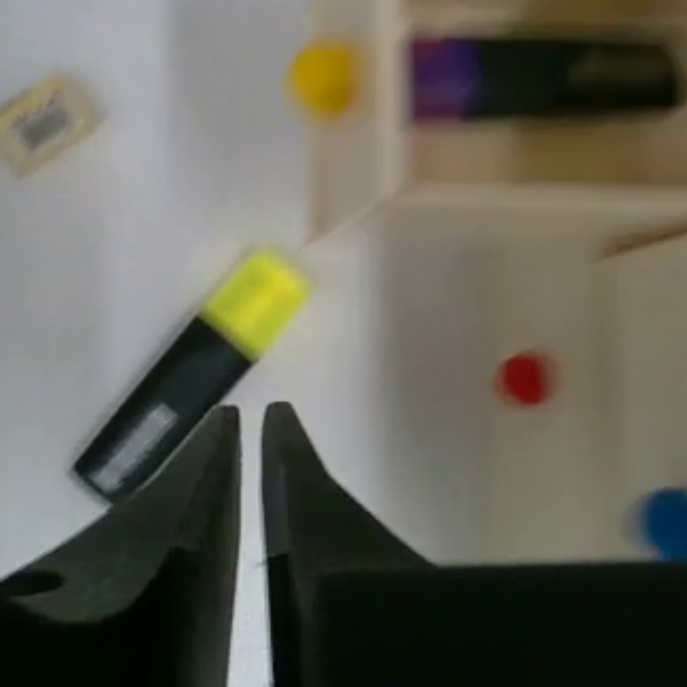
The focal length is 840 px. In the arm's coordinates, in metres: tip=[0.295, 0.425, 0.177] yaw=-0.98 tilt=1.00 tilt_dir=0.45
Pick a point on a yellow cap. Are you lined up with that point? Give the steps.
Yellow cap: at (263, 292)
Going straight down, the gripper lands at: (177, 414)
Error right in the image ~ 0.030 m
Error up in the image ~ 0.043 m
Image right, in the arm's axes = (cos(yaw), sin(yaw)) = (cos(-0.98), sin(-0.98)) = (0.557, -0.830)
Image up, in the arm's axes = (-sin(yaw), cos(yaw)) = (0.830, 0.557)
Move = error right * image right + error up * image up = 0.030 * (0.557, -0.830) + 0.043 * (0.830, 0.557) = (0.052, -0.001) m
Goal = tip + move = (0.295, 0.425) + (0.052, -0.001) = (0.347, 0.424) m
Length of the move = sqrt(0.052**2 + (-0.001)**2) = 0.052 m
Lined up (within 0.02 m)? 0.052 >= 0.02, so no
